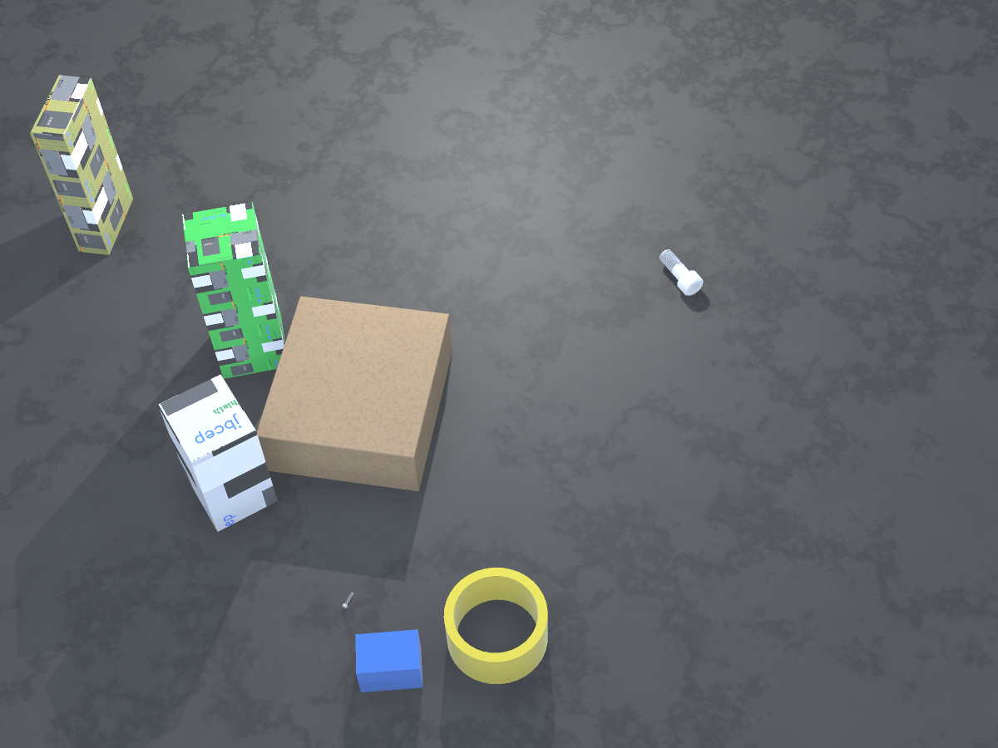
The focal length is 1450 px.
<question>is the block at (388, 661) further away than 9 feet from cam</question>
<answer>no</answer>
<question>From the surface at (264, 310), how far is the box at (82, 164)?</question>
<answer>0.9 feet</answer>
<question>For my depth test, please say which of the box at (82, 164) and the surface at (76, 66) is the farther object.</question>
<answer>the surface at (76, 66)</answer>
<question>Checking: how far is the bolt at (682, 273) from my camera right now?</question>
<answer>5.1 feet</answer>
